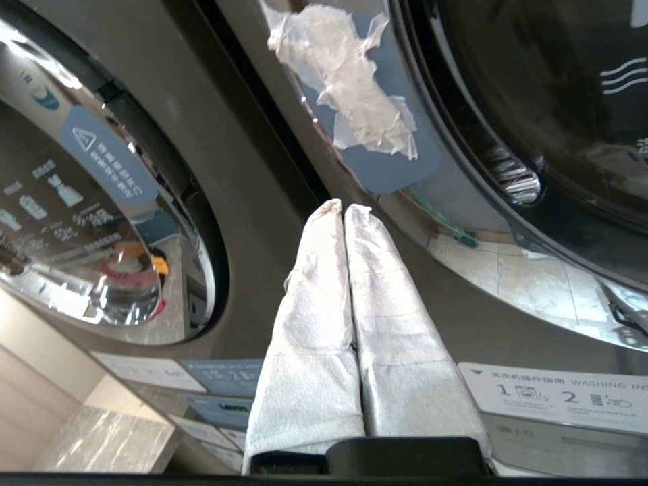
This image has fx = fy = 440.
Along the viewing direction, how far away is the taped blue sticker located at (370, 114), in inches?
8.7
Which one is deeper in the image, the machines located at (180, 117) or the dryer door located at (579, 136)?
machines
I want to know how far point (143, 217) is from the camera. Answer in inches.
17.6
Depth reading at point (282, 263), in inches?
18.5
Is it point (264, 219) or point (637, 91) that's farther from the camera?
point (264, 219)
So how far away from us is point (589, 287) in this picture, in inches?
10.3
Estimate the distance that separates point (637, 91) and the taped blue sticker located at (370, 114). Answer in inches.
4.7
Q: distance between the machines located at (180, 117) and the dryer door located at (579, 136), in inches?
12.1
